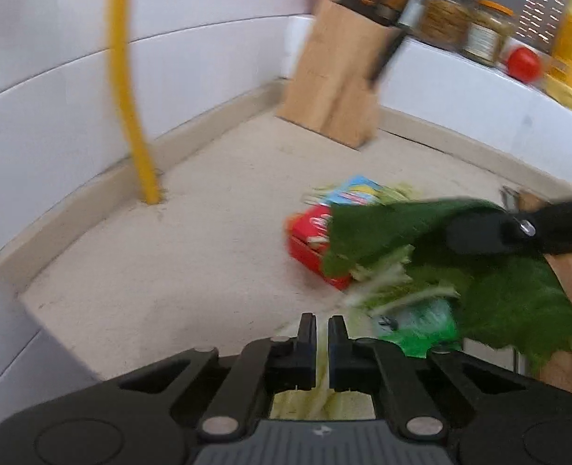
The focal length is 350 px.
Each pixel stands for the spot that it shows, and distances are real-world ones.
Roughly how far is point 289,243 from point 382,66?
0.317 metres

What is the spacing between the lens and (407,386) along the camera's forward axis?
0.233 ft

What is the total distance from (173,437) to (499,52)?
2.162ft

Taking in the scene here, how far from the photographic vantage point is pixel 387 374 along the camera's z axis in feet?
0.258

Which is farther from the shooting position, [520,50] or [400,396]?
[520,50]

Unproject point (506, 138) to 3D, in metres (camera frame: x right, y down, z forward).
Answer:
(0.379, -0.168, 0.504)

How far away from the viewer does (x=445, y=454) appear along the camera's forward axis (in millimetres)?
47

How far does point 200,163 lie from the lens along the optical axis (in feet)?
1.461

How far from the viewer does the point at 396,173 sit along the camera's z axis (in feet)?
1.556

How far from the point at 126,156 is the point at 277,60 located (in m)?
0.357

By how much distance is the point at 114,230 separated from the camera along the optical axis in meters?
0.337

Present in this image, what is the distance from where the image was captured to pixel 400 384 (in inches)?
2.85

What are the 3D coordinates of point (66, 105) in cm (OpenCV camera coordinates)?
(-21.1, -11.9, 26.7)

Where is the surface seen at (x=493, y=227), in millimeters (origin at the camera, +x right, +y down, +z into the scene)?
(103, -3, 153)

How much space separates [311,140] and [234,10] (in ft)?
0.763

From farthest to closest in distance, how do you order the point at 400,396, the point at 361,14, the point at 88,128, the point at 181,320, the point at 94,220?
the point at 361,14 > the point at 94,220 > the point at 88,128 > the point at 181,320 > the point at 400,396

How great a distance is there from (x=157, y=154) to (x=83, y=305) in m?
0.209

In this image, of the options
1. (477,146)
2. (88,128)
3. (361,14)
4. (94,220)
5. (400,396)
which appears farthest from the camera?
(477,146)

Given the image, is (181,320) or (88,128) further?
(88,128)

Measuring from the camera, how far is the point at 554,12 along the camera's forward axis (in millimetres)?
407

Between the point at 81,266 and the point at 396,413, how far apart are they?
0.325 metres

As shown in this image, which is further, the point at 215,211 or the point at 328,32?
the point at 328,32

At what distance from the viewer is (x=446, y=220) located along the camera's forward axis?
0.166 metres
